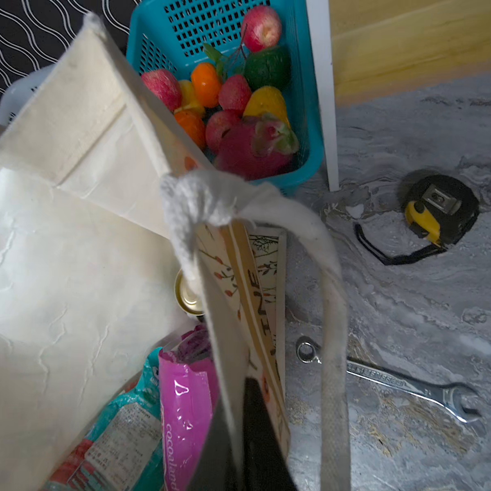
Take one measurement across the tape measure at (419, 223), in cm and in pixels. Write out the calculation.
Physical size ≈ 6.6 cm
Edge pixels: (405, 201), (440, 253)
Apparent size = √((440 − 405)² + (253 − 201)²) = 63 px
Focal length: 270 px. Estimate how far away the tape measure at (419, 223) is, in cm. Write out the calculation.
Depth = focal length × physical size / apparent size = 270 × 6.6 / 63 = 28.3 cm
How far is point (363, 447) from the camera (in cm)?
28.5
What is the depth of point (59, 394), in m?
0.240
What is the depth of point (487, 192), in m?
0.307
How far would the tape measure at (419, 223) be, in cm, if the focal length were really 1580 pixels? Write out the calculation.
Depth = focal length × physical size / apparent size = 1580 × 6.6 / 63 = 165.5 cm
